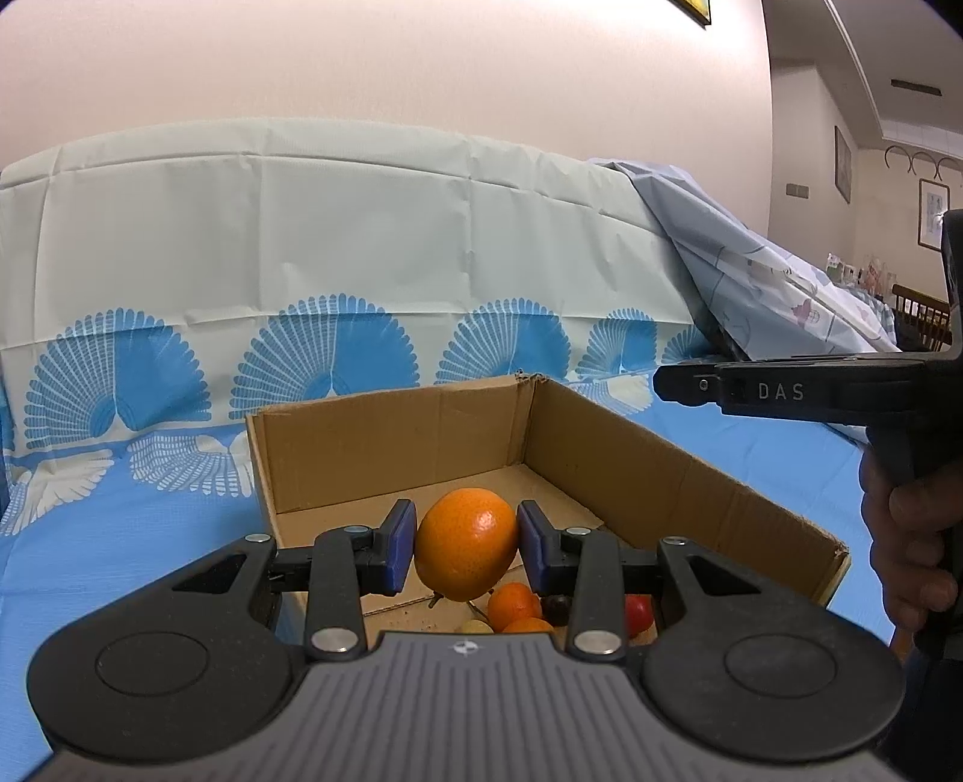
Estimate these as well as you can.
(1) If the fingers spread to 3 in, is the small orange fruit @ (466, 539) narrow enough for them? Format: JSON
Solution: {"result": true}
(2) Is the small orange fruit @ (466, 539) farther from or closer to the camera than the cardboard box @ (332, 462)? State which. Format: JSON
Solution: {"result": "closer"}
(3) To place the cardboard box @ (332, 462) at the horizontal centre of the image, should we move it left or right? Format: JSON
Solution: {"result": "right"}
